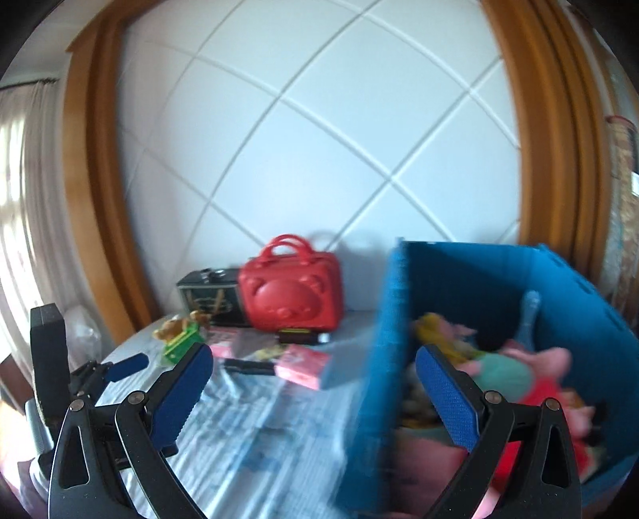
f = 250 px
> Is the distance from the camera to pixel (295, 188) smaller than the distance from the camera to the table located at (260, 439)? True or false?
False
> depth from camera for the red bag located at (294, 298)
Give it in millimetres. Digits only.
666
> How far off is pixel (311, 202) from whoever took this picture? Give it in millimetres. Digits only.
725
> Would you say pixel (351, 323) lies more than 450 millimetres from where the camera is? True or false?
True
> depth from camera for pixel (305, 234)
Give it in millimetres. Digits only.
768
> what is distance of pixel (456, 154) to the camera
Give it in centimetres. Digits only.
58.6
